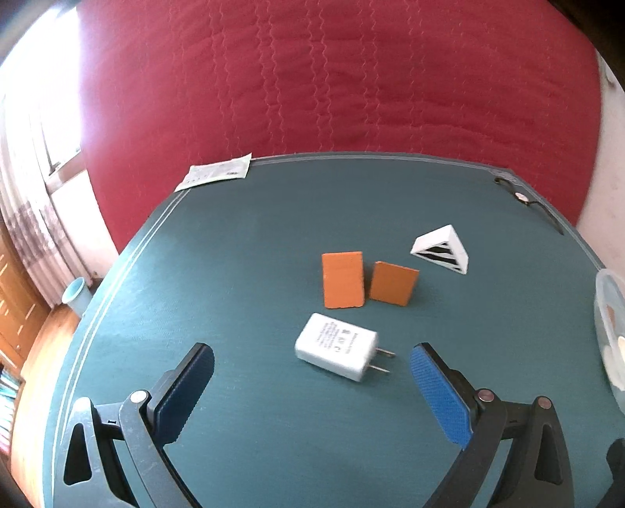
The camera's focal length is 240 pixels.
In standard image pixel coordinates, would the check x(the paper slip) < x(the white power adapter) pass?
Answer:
Yes.
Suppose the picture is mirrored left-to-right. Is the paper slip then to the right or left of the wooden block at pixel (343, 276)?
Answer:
Right.
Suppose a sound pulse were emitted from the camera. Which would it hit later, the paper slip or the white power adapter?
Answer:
The paper slip.
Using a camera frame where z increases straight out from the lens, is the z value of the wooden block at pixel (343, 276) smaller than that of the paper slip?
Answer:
Yes.
